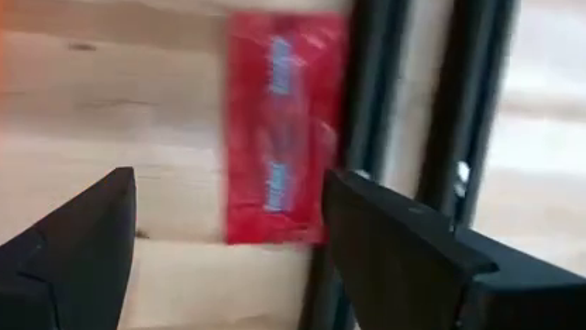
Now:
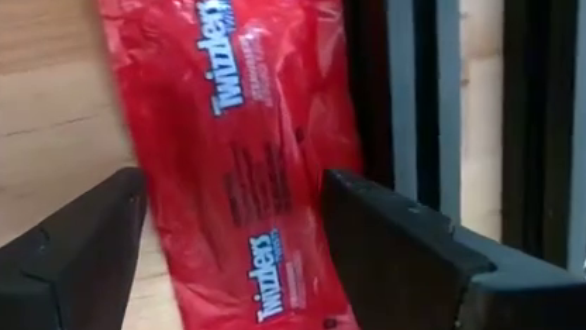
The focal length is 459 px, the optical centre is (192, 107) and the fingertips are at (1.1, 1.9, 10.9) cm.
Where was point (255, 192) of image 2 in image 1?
[280, 139]
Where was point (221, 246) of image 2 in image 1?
[256, 162]
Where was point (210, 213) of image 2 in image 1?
[255, 142]
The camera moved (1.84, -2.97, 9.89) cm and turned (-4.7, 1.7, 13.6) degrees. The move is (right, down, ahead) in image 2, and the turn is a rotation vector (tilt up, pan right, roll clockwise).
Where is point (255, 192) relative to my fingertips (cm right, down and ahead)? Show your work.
Match in image 1: (280, 139)
Lens distortion: small
Without the rotation = (280, 139) rotated by (4.7, -1.7, -13.6) degrees = (267, 82)
Parallax in y = 82 − 192 = -110 px
Pixels from centre = 82 − 107 = -25 px
Depth = (focal length × move down − pixels from centre × move ahead) / parallax = (459 × (-2.97) − (-25) × 9.89) / (-110) = (-1363.23 − (-247.25)) / (-110) = -1115.98 / (-110) = 10.1 cm
Right of the camera = (x − centre x) × depth / focal length = (255 − 192) × 10.1 / 459 = 1.4 cm
Down from the camera = (y − centre y) × depth / focal length = (192 − 107) × 10.1 / 459 = 1.9 cm
From the fingertips = (right, down, depth) − fingertips = (1.4, 1.9, 10.1) − (1.1, 1.9, 10.9) = (0.3, 0.0, -0.8) cm
If I closed now, would that point be between the fingertips? yes
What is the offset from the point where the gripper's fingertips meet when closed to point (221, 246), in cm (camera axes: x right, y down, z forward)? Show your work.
Match in image 1: (256, 162)
Lens distortion: small
Without the rotation = (256, 162) rotated by (4.7, -1.7, -13.6) degrees = (249, 110)
Parallax in y = 110 − 246 = -136 px
Pixels from centre = 110 − 107 = 3 px
Depth = (focal length × move down − pixels from centre × move ahead) / parallax = (459 × (-2.97) − 3 × 9.89) / (-136) = (-1363.23 − 29.67) / (-136) = -1392.9 / (-136) = 10.2 cm
Right of the camera = (x − centre x) × depth / focal length = (221 − 192) × 10.2 / 459 = 0.6 cm
Down from the camera = (y − centre y) × depth / focal length = (246 − 107) × 10.2 / 459 = 3.1 cm
From the fingertips = (right, down, depth) − fingertips = (0.6, 3.1, 10.2) − (1.1, 1.9, 10.9) = (-0.5, 1.2, -0.7) cm
If I closed now, would that point be between the fingertips? yes
